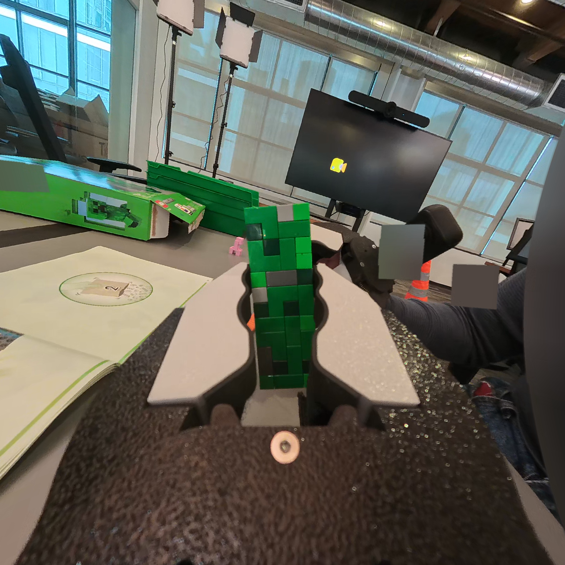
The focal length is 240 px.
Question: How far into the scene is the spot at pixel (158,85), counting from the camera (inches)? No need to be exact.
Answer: 141in

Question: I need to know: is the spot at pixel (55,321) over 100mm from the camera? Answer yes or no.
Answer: yes

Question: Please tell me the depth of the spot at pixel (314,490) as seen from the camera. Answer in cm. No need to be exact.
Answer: 4cm

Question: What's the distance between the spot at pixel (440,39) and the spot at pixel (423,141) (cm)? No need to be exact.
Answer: 131cm

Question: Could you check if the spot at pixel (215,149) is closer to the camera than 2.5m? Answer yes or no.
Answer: no

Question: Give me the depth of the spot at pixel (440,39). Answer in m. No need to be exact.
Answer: 2.79m

